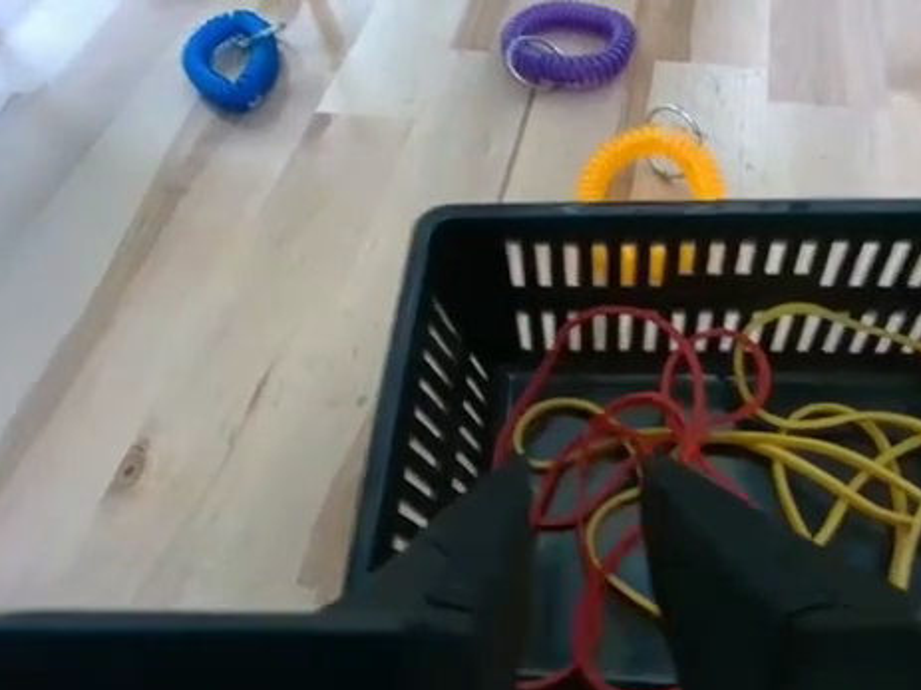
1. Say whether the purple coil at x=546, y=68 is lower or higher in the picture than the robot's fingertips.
higher
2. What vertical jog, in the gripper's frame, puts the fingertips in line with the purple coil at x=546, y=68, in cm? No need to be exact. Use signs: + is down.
-8
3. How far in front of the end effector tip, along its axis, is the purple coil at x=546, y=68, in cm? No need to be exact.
19
